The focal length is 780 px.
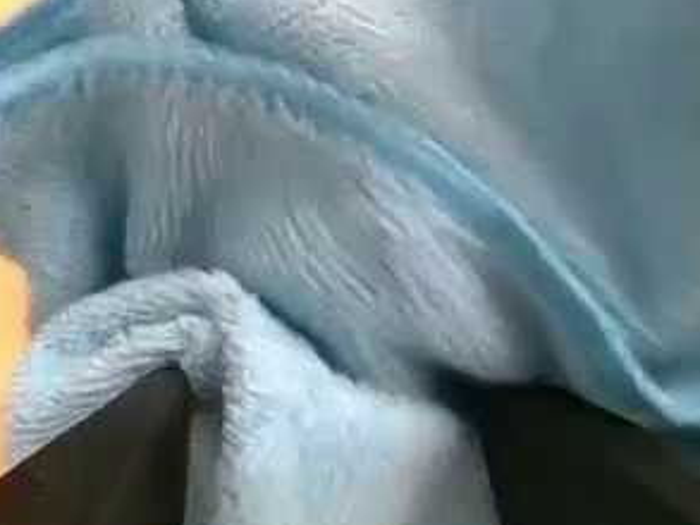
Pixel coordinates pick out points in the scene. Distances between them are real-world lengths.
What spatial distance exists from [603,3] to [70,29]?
6.7 cm

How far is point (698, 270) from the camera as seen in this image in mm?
95

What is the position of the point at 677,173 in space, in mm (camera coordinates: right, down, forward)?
(39, -11, 96)

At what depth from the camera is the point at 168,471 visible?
8.6cm

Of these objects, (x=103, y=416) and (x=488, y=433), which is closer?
(x=103, y=416)

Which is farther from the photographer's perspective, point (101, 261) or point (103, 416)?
point (101, 261)

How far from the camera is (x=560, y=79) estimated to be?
0.318 ft

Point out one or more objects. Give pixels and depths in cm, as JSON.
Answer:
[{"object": "top towel", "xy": [309, 149], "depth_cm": 9.3}]

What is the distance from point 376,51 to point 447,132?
0.01 meters

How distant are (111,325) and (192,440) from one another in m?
0.02

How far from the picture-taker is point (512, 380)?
98 mm

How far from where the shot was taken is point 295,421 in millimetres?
93

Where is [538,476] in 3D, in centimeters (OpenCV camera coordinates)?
(2.1, 2.4, 9.1)

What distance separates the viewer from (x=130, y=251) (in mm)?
103

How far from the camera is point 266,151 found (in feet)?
0.31

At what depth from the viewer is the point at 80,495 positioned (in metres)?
0.07

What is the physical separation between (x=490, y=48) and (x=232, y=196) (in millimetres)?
37
